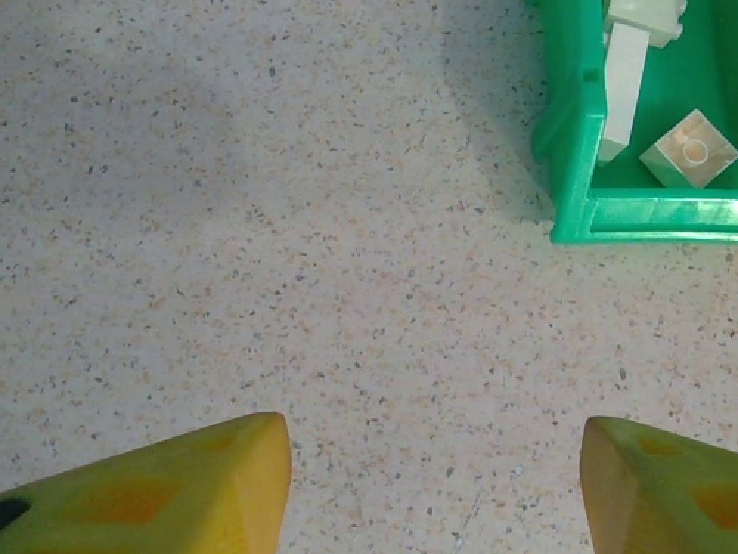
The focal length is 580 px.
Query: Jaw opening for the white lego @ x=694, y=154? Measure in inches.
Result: 1.4 in
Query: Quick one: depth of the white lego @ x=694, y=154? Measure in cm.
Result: 28.2 cm
